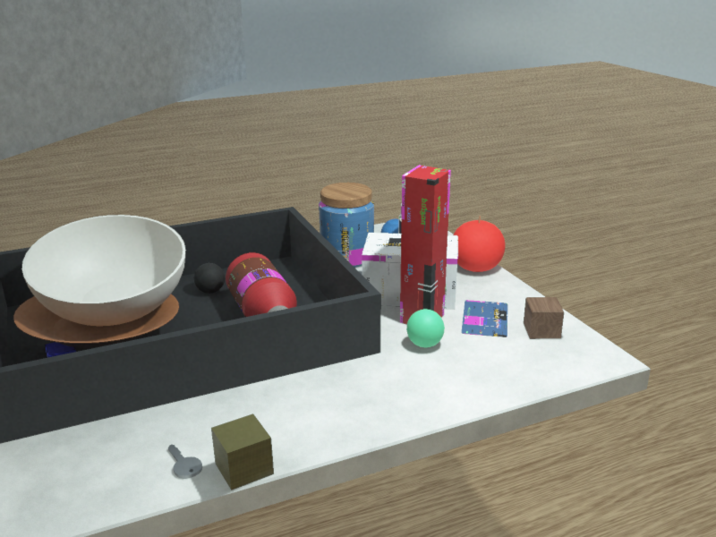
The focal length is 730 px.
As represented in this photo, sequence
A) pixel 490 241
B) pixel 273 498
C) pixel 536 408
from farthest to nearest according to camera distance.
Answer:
pixel 490 241 > pixel 536 408 > pixel 273 498

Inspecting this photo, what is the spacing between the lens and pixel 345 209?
993 millimetres

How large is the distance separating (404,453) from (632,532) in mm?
997

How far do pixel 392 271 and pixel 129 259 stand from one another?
1.076 feet

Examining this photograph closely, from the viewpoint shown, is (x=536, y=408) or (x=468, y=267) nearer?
(x=536, y=408)

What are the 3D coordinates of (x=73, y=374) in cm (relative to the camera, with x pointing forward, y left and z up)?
(69.0, 26.8, -10.0)

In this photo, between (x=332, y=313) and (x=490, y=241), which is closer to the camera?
(x=332, y=313)

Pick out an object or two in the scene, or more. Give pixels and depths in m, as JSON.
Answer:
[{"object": "bowl", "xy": [105, 268], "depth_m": 0.902}, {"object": "jar", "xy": [346, 218], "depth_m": 0.994}, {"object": "cube", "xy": [242, 451], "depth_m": 0.618}, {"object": "card", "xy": [485, 319], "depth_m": 0.893}]

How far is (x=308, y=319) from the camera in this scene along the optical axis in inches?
30.33

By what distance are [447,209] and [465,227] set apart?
0.16 metres

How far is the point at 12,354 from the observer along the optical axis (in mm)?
826

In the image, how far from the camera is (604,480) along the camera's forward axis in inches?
63.49

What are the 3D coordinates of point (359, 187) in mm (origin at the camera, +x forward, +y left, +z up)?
(1027, -2, 114)

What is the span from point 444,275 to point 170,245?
334 millimetres

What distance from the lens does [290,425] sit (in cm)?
70.8

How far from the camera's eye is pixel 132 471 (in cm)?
65.1

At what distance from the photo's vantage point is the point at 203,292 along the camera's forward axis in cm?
95.1

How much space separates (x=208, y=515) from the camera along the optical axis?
2.055 ft
